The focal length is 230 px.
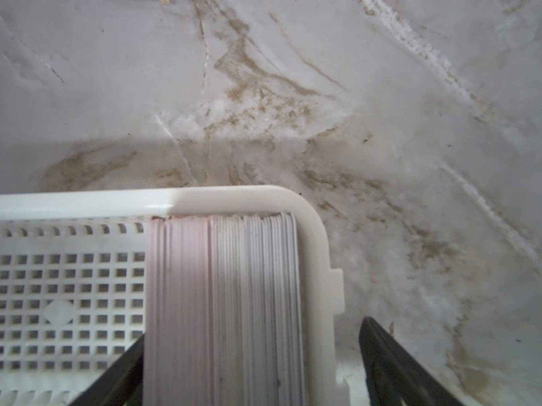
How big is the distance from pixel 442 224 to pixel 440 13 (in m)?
0.109

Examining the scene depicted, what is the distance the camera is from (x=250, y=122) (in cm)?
12.7

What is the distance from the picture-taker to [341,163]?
0.403 feet

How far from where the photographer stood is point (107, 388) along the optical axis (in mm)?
61

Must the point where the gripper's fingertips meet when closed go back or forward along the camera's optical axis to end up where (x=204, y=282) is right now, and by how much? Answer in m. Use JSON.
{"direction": "back", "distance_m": 0.031}

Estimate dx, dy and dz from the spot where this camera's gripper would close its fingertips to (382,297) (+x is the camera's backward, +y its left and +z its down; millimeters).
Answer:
(-21, -58, -6)

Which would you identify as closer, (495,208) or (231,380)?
(231,380)

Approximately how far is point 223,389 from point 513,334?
139 millimetres

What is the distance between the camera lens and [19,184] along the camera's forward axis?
129mm

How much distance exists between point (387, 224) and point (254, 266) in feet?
0.279

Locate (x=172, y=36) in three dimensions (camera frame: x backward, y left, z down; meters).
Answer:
(-0.133, 0.058, -0.092)

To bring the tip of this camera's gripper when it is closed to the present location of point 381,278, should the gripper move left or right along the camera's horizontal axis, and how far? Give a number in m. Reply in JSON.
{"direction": "right", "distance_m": 0.058}

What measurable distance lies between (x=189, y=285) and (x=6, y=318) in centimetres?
13.7

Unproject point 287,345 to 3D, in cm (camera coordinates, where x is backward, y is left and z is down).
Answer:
(-6.2, -0.4, 3.6)

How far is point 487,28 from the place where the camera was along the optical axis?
0.413 ft

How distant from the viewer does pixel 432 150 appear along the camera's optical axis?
0.399 feet

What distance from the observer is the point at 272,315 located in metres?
0.063

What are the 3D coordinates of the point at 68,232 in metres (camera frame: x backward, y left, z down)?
(-0.123, 0.112, 0.015)

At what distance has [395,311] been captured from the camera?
0.115 meters

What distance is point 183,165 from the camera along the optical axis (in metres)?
0.127

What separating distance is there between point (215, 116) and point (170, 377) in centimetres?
11.2

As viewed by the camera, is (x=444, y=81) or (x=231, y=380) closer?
(x=231, y=380)

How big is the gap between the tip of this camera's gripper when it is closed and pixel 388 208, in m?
0.082

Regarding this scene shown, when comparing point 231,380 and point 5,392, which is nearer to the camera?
point 231,380

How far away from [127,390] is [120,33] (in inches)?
6.68
